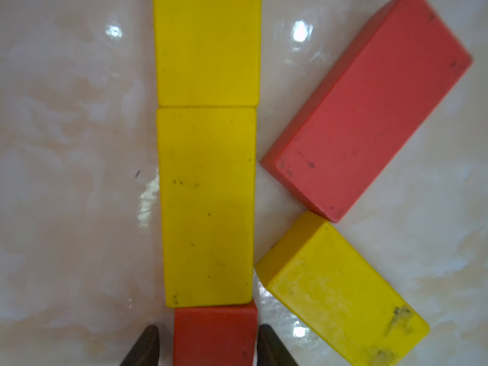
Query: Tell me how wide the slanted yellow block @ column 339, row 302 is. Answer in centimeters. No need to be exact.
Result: 3
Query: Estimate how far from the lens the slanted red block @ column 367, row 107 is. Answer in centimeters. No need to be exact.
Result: 7
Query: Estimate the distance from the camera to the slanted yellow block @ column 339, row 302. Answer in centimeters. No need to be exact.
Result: 8
